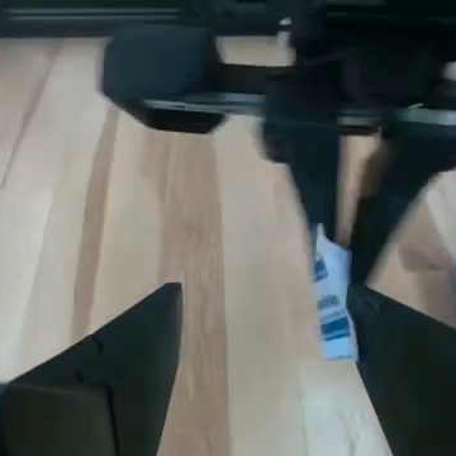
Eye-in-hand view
what's the forward distance to the small white packet seen at (331, 290) from the fingertips along the approach axis
3.2 cm.

I'm aiming for the small white packet seen at (331, 290): left or right from here?
Right.

